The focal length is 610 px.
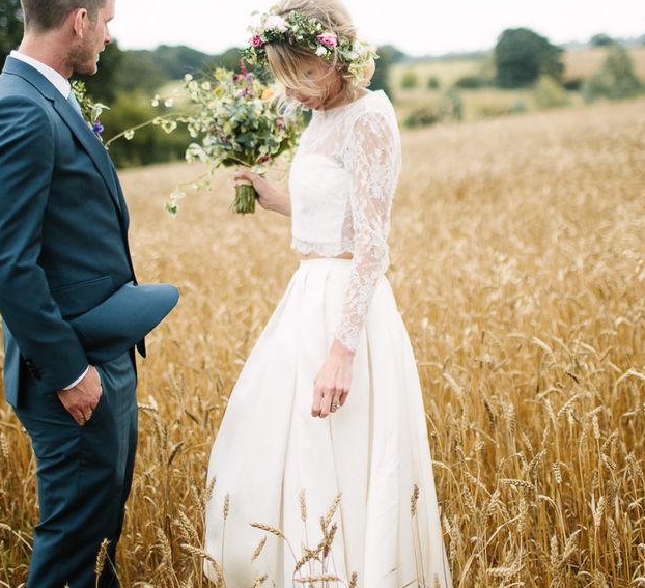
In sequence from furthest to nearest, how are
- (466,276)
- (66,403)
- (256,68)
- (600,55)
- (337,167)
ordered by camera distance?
(600,55), (466,276), (256,68), (337,167), (66,403)

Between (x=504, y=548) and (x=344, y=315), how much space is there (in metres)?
0.95

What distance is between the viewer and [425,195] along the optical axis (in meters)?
11.3

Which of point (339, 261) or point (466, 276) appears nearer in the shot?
point (339, 261)

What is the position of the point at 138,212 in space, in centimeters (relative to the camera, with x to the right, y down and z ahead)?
(-444, -197, 1499)

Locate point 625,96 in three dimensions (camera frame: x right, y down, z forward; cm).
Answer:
(2876, -1867, 5692)

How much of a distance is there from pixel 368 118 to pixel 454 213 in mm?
7330

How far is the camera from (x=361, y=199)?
6.91ft

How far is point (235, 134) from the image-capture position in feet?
9.16

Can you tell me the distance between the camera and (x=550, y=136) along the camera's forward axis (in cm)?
2033

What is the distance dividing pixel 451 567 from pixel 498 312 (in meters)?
2.26

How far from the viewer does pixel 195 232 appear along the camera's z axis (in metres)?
10.1

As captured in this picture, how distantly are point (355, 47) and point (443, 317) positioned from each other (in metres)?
2.51

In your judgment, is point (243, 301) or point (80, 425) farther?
point (243, 301)

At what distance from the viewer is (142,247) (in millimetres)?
8332

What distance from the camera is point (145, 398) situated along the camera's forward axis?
3986mm

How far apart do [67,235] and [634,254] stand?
4102 mm

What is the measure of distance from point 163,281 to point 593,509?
563cm

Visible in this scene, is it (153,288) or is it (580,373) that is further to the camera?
(580,373)

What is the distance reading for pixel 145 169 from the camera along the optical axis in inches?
1379

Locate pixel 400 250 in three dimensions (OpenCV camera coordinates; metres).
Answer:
(0.88, -0.48, 6.75)

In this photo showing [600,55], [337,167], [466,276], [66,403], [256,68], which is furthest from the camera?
[600,55]

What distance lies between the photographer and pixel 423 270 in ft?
18.7
